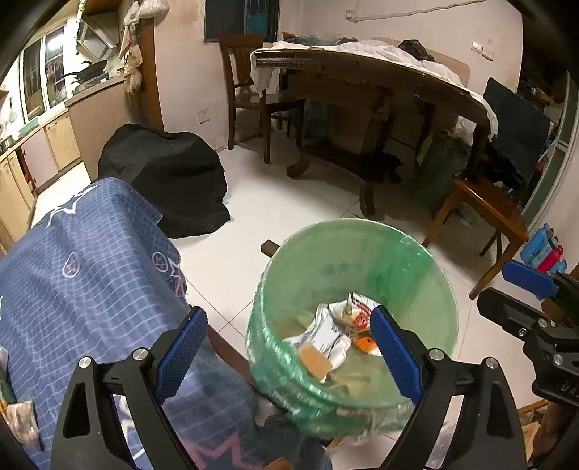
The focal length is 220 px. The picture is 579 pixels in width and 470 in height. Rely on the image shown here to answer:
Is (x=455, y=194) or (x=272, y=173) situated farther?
(x=272, y=173)

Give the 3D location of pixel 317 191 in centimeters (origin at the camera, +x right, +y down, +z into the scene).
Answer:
(15.8, -31.5, 121.4)

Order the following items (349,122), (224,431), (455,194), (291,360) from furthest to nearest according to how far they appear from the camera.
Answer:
(349,122) > (455,194) > (291,360) > (224,431)

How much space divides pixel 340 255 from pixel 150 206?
46.6cm

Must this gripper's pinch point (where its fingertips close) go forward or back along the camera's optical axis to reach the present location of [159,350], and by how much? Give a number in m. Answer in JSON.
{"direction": "back", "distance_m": 0.062}

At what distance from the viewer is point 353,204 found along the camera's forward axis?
1158 mm

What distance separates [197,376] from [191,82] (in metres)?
1.597

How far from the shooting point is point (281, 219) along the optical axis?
1054 millimetres

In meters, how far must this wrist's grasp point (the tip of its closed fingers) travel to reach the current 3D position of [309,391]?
0.089

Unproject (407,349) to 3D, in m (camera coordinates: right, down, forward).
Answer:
(0.046, 0.039, 0.071)

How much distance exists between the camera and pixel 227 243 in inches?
37.04

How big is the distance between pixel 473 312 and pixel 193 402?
1.084 metres

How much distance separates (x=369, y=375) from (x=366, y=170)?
1.016 metres

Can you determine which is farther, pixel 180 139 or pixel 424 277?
pixel 180 139

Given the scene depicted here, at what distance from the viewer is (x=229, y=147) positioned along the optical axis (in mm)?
1592

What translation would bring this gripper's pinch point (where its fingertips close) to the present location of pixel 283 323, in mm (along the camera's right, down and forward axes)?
(-8, 75, 183)

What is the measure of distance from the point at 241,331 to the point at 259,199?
709 millimetres

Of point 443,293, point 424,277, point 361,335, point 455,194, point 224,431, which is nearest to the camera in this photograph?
point 224,431

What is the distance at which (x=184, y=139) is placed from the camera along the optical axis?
106.7 cm

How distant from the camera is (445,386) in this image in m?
0.048

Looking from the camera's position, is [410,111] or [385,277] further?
[410,111]

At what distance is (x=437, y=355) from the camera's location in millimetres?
63

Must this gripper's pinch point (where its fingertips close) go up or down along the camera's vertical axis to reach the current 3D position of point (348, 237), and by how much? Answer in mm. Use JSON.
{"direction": "up", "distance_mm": 50}

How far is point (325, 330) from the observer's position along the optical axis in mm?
325

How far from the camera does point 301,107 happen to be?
137.8 centimetres

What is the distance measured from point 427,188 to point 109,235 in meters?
1.519

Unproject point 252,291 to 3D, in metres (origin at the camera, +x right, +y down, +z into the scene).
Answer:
(-0.133, 0.157, 0.791)
